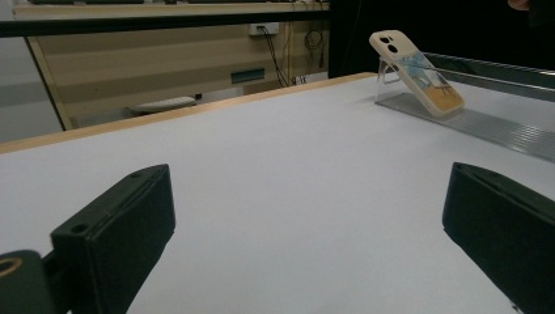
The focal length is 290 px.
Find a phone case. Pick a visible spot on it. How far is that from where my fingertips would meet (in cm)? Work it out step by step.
Where the fingertips would meet: pixel (302, 175), depth: about 11.4 cm
Phone case: pixel (431, 88), depth: about 41.3 cm
Ahead = object depth - fingertip depth = 41.3 - 11.4 = 29.9 cm
Right of the fingertips: about 21.4 cm
Down from the fingertips: about -10.8 cm
Total distance = sqrt(ahead^2 + right^2 + down^2) = sqrt(29.9^2 + 21.4^2 + (-10.8)^2) = 38.3 cm
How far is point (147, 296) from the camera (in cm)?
16.9
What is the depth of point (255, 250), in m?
0.20
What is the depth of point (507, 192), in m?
0.07
